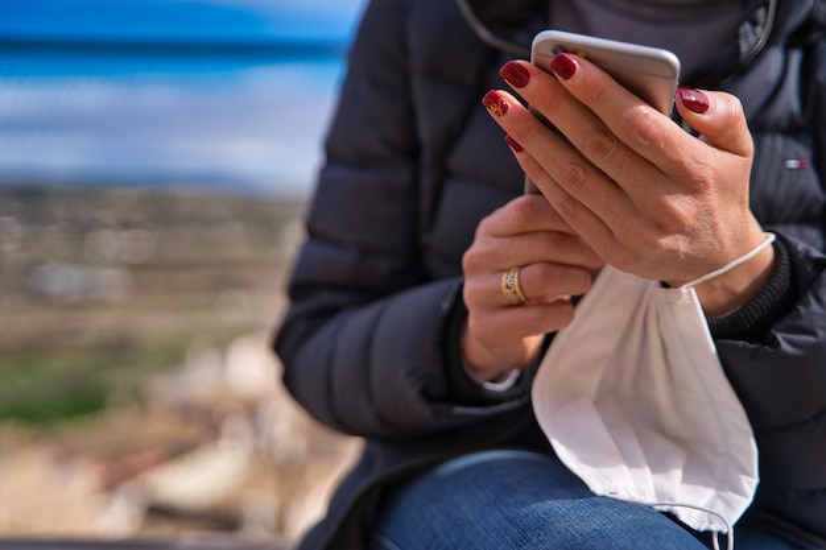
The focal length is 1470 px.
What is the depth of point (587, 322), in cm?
77.0
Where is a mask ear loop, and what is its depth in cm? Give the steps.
Pixel: (734, 263)
Edge pixels: (681, 288), (776, 238)
Span in the image = sqrt((776 - 681)^2 + (288 - 238)^2) = 107 px
Real span: about 5.2 cm
Distance from the camera = focal length * real span / span in the image = 1470 * 5.2 / 107 = 71.4 cm
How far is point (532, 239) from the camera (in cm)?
72.9
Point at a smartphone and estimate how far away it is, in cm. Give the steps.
Pixel: (618, 63)
Edge pixels: (532, 46), (677, 81)
Span in the image = sqrt((677 - 532)^2 + (81 - 46)^2) = 149 px
Real span: about 6.5 cm
Distance from the camera = focal length * real span / span in the image = 1470 * 6.5 / 149 = 64.1 cm
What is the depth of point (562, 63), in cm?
63.5
